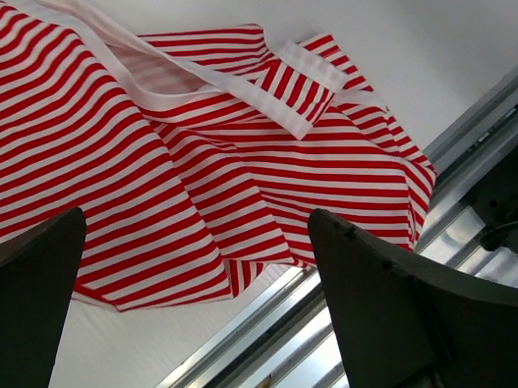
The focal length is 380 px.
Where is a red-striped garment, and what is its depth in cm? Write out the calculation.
Location: (198, 144)
Opposite edges: (110, 307), (179, 32)
Span in the image = √((179 - 110)² + (307 - 32)²) = 284 px
Actual span ≈ 18.6 cm
Distance = focal length · actual span / span in the image = 380 · 18.6 / 284 = 24.9 cm
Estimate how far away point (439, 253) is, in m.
0.299
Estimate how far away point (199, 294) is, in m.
0.219
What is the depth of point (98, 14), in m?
0.262
